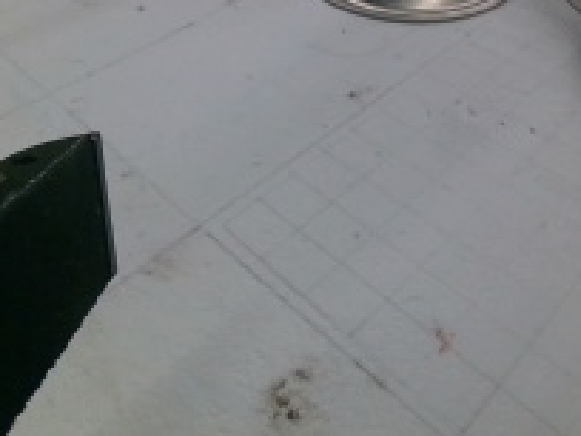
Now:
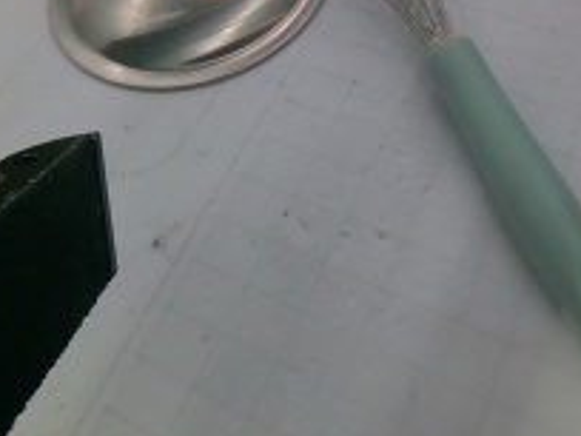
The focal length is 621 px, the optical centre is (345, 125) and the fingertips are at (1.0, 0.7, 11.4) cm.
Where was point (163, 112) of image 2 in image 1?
[373, 29]
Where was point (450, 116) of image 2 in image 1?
out of view
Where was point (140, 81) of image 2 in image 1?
[359, 9]
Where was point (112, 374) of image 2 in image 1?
[300, 156]
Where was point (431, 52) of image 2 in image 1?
out of view
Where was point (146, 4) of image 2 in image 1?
out of view
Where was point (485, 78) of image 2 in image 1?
out of view
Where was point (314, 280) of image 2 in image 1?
[473, 142]
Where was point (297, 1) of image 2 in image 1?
out of view
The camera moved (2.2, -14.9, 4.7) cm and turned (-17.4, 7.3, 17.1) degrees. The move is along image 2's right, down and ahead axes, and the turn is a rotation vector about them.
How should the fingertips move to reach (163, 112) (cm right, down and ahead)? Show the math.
In image 1: (373, 29)
Lens distortion: small
Corrected for the turn = (373, 29) rotated by (17.4, -7.3, -17.1) degrees = (230, -171)
Parallax in y = -171 − 112 = -283 px
Pixels from centre = -171 − 125 = -296 px
Depth = (focal length × move down − pixels from centre × move ahead) ÷ parallax = (621 × (-14.9) − (-296) × 4.7) ÷ (-283) = (-9252.9 − (-1391.2)) ÷ (-283) = -7861.7 ÷ (-283) = 27.8 cm
Right of the camera = (x − centre x) × depth ÷ focal length = (163 − 345) × 27.8 ÷ 621 = -8.1 cm
Down from the camera = (y − centre y) × depth ÷ focal length = (112 − 125) × 27.8 ÷ 621 = -0.6 cm
From the fingertips = (right, down, depth) − fingertips = (-8.1, -0.6, 27.8) − (1.0, 0.7, 11.4) = (-9.1, -1.3, 16.4) cm
Is that point where the fingertips would close? no
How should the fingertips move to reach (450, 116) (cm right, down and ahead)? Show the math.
In image 1: out of view, so can't triangulate
Depth by eye ≈ 26.3 cm
Right of the camera = (x − centre x) × depth ÷ focal length = (450 − 345) × 26.3 ÷ 621 = 4.4 cm
Down from the camera = (y − centre y) × depth ÷ focal length = (116 − 125) × 26.3 ÷ 621 = -0.4 cm
From the fingertips = (right, down, depth) − fingertips = (4.4, -0.4, 26.3) − (1.0, 0.7, 11.4) = (3.4, -1.1, 14.9) cm
Is that point where the fingertips would close? no
